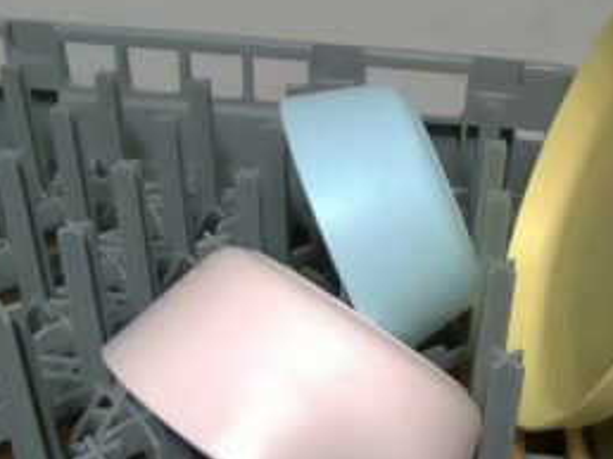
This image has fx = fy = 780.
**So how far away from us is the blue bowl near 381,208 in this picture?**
27.1 centimetres

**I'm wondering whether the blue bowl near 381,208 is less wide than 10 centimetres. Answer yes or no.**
yes

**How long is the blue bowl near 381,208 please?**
10.1 centimetres

